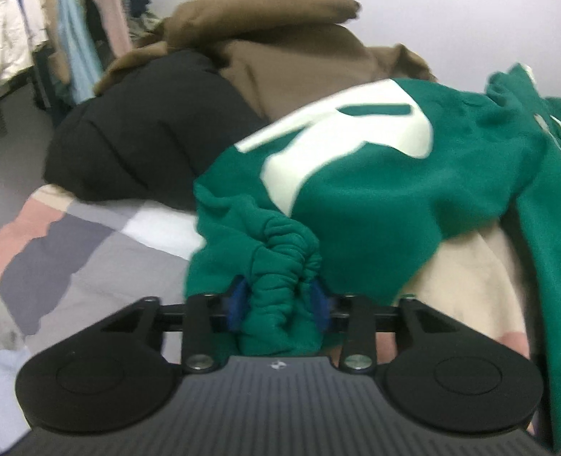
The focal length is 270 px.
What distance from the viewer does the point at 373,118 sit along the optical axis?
22.6 cm

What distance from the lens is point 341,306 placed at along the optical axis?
4.18 inches

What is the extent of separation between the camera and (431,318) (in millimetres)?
82

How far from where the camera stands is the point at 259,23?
277 mm

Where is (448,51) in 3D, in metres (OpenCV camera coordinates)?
(0.930, -0.976, 1.050)

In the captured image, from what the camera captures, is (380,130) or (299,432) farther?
(380,130)

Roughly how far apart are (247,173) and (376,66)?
0.836 ft

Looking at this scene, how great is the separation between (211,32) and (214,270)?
318 millimetres

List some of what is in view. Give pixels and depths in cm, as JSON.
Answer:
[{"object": "brown garment", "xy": [287, 55], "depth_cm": 29.4}, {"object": "big white letter", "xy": [345, 138], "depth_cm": 21.2}, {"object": "black garment", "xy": [147, 130], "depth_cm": 27.8}, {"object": "patchwork bedspread", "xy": [65, 253], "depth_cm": 26.4}]

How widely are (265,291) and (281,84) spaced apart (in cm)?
24.0

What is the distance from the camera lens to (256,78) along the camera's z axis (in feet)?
0.91

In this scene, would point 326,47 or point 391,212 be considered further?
point 326,47

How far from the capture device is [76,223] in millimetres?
311

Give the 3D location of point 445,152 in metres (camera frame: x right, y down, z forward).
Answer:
(0.186, -0.085, 0.259)

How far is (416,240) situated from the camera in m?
0.14

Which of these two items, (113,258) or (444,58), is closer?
(113,258)

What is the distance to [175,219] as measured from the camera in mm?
290

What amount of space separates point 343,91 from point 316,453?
1.039ft
